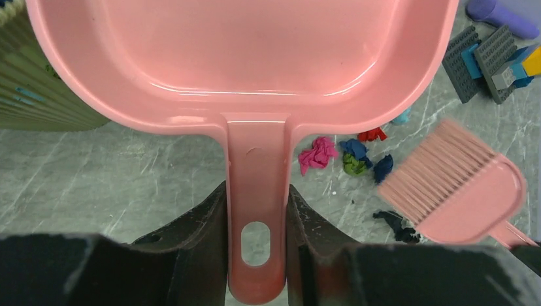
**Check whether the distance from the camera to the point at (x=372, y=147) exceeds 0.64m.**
no

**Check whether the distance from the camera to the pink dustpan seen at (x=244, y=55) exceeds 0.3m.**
no

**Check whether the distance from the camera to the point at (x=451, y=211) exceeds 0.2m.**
yes

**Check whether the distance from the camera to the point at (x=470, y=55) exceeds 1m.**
no

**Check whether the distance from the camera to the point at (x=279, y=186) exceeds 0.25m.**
no

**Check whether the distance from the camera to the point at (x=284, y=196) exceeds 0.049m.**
yes

